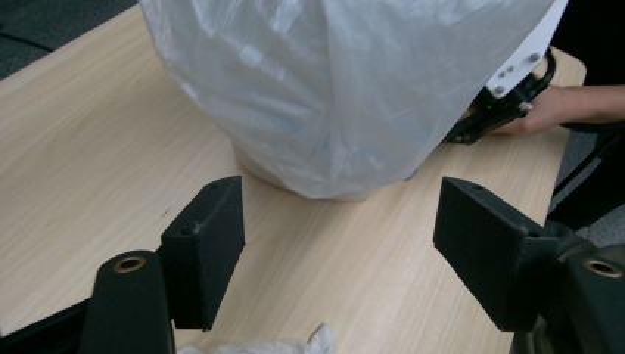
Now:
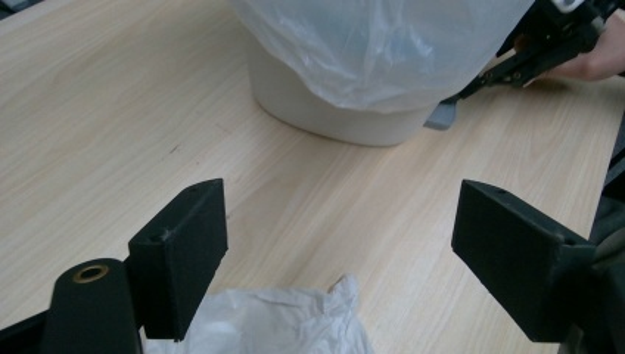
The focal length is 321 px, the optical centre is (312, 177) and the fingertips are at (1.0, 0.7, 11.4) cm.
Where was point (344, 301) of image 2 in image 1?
[321, 350]
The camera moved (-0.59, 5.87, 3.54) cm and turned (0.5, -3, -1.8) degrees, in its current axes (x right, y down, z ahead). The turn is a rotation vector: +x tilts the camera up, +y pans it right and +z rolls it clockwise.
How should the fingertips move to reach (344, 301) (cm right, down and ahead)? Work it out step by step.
In image 1: (321, 350)
Lens distortion: small
Corrected for the turn = (321, 350) rotated by (-0.5, 3, 1.8) degrees = (332, 355)
Disparity in y = 355 - 301 = 54 px
Pixels from centre = 355 - 177 = 178 px
Depth = (focal length * move down - pixels from centre * move ahead) / disparity = (321 * 5.87 - 178 * 3.54) / 54 = (1884.27 - 630.12) / 54 = 1254.15 / 54 = 23.2 cm
Right of the camera = (x - centre x) * depth / focal length = (344 - 312) * 23.2 / 321 = 2.3 cm
Down from the camera = (y - centre y) * depth / focal length = (301 - 177) * 23.2 / 321 = 9.0 cm
From the fingertips = (right, down, depth) - fingertips = (2.3, 9.0, 23.2) - (1.0, 0.7, 11.4) = (1.3, 8.3, 11.8) cm
Is that point where the fingertips would close? no
